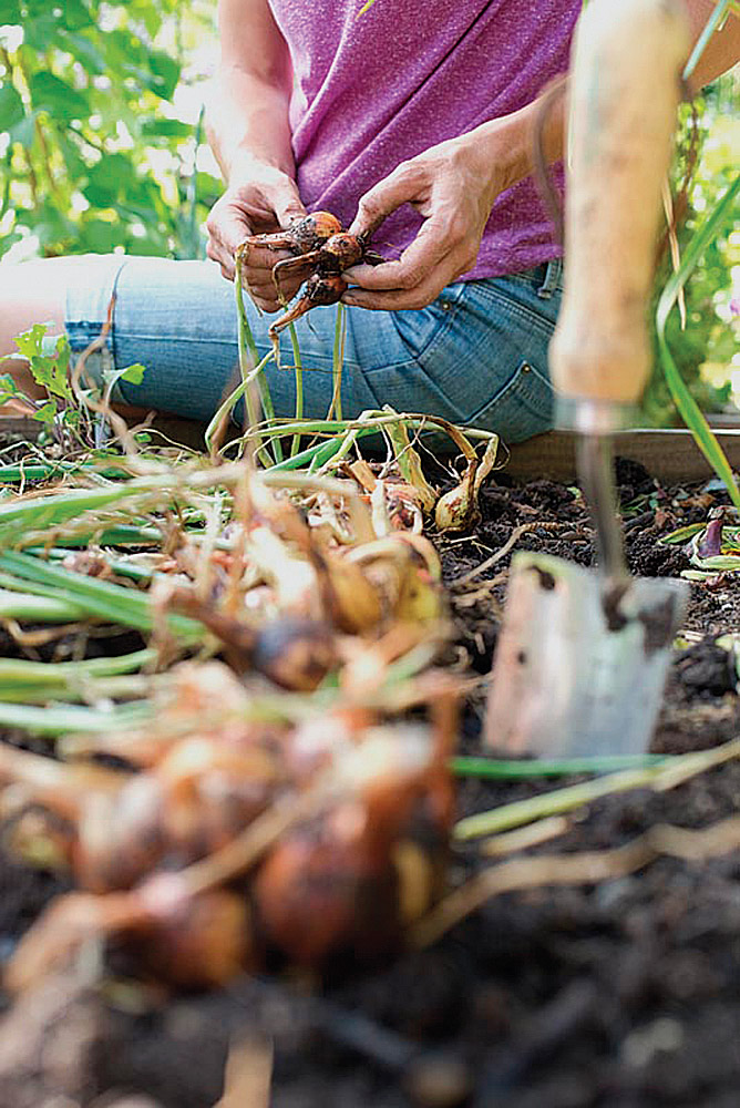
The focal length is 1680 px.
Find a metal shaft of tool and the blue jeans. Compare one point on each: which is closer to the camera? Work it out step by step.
Metal shaft of tool: at (603, 503), depth ~ 77.1 cm
Blue jeans: at (379, 346), depth ~ 142.3 cm
Comparison: 77.1 < 142.3
Closer: metal shaft of tool
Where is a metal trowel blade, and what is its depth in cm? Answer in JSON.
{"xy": [581, 662], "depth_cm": 79.8}
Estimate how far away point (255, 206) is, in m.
1.289
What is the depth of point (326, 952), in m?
0.669
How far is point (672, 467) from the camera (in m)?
1.476
